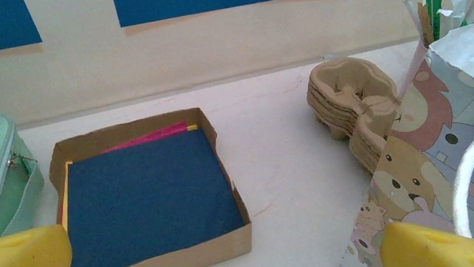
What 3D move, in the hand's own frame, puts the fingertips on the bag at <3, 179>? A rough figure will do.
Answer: 242 mm left, then 133 mm down, then 213 mm forward
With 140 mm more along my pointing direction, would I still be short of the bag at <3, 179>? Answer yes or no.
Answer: yes
